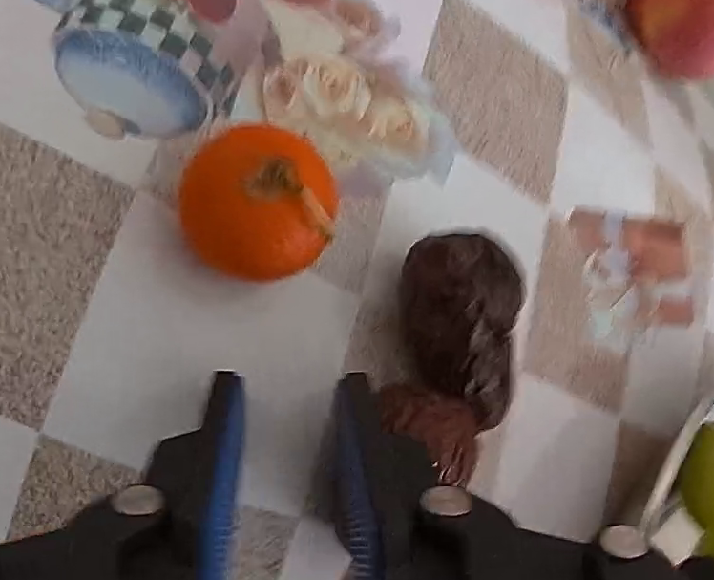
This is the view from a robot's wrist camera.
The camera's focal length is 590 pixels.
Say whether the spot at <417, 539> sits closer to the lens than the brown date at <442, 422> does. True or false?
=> True.
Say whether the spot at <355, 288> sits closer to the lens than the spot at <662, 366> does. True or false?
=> True.
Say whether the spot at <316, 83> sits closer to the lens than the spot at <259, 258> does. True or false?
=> False.
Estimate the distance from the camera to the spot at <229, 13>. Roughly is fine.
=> 15cm.
